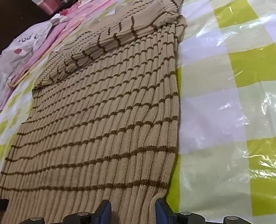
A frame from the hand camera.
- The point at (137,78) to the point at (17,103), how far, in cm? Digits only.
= 49.0
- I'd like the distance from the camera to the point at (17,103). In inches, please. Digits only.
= 23.1
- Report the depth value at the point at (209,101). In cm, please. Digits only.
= 18.8
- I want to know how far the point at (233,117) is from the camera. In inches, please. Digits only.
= 6.4
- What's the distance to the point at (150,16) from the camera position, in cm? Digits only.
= 32.5
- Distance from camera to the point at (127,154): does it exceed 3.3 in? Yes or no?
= yes
